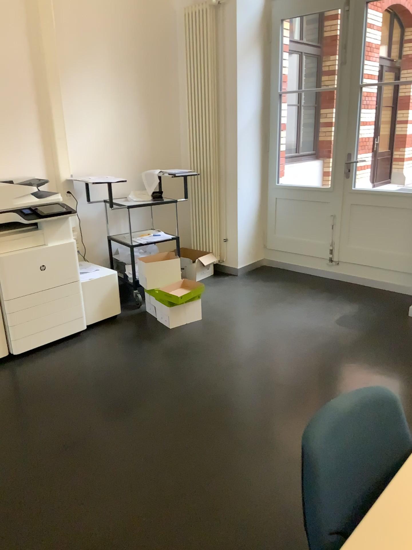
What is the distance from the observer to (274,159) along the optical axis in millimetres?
4824

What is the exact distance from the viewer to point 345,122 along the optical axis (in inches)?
163

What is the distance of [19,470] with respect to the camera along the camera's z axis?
212 centimetres

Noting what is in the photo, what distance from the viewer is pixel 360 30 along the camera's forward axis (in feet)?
12.7

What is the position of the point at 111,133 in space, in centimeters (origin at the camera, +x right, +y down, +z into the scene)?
(-89, -128, 432)

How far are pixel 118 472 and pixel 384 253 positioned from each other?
3163mm

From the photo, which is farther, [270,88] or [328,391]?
[270,88]

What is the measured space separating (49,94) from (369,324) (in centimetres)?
319

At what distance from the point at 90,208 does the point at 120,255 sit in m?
0.54

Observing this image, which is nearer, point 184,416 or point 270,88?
point 184,416

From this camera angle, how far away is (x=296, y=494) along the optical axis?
1.95m

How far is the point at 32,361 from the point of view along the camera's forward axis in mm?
3141

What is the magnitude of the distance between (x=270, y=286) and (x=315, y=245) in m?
0.67

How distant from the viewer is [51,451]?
224cm

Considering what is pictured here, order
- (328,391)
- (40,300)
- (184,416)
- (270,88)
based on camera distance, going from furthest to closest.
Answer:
(270,88) > (40,300) > (328,391) > (184,416)

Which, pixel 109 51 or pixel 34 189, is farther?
pixel 109 51

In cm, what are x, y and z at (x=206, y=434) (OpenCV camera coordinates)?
(0, 85, 234)

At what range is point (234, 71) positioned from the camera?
4.36 metres

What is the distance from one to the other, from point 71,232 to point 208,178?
1.81m

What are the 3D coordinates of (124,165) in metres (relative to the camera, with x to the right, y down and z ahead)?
(-0.79, -1.02, 4.48)

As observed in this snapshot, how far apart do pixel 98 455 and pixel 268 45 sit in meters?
3.98

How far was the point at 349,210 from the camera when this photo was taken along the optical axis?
14.3 feet

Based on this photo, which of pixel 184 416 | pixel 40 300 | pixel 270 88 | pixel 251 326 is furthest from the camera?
pixel 270 88
